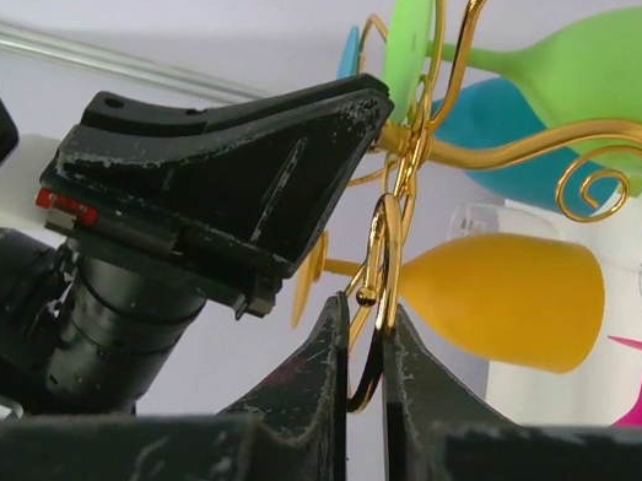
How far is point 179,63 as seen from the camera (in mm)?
910

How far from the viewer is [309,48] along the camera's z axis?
78.9 centimetres

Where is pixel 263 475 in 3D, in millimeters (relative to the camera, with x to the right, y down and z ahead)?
(-4, 16, 37)

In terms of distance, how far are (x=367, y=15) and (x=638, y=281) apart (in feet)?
1.535

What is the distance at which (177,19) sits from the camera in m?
0.798

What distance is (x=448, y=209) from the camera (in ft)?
3.130

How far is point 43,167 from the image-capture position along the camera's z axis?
8.82 inches

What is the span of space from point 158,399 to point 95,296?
2.079ft

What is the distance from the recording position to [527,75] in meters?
0.231

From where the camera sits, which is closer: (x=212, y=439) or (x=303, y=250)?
(x=212, y=439)

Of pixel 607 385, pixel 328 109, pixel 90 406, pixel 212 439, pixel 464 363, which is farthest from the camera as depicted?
pixel 464 363

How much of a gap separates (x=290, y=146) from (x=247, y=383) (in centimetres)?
68.9

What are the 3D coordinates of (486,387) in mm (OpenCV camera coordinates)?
(281, 249, 871)

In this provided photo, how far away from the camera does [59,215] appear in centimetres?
20.1

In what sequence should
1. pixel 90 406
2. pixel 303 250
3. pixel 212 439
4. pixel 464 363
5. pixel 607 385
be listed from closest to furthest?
pixel 212 439
pixel 303 250
pixel 90 406
pixel 607 385
pixel 464 363

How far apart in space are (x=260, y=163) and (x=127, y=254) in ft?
0.202

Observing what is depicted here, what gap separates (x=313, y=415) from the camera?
0.239 feet

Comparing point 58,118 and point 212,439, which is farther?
point 58,118

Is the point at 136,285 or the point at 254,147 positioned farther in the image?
the point at 136,285

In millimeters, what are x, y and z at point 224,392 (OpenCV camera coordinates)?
(-145, 232, 834)

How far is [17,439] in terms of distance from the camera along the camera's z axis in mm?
36

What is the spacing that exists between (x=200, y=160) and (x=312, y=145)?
42mm
